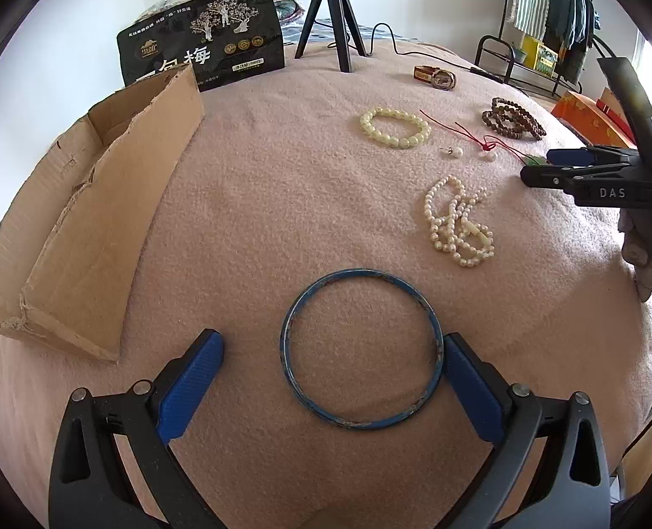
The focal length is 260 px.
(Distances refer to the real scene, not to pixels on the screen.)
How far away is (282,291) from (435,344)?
0.072 meters

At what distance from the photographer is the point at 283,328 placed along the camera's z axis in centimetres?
10.5

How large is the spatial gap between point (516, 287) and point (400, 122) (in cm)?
16.2

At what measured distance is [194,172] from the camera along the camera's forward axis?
16.5 centimetres

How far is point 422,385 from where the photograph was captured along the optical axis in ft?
0.304

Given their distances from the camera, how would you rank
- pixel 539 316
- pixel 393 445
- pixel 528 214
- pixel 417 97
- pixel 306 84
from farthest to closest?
1. pixel 306 84
2. pixel 417 97
3. pixel 528 214
4. pixel 539 316
5. pixel 393 445

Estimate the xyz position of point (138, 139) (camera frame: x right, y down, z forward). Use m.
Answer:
(-0.107, -0.071, 0.106)

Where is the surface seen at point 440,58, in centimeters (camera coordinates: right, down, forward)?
(23.7, -42.6, 36.9)

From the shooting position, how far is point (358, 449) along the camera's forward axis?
0.266 ft

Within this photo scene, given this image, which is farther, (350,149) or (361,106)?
(361,106)

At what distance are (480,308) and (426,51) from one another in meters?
0.577

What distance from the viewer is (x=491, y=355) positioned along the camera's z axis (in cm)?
9.5

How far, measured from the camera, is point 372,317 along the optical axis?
108 mm

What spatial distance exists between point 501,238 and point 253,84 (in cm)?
32.0

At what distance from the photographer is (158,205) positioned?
14.9cm

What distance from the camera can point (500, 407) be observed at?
56 millimetres

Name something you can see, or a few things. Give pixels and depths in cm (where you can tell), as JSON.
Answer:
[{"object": "box", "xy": [96, 213]}, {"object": "bangle", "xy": [360, 350]}, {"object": "blanket", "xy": [284, 204], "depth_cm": 14.2}]

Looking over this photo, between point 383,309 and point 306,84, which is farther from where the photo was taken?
point 306,84
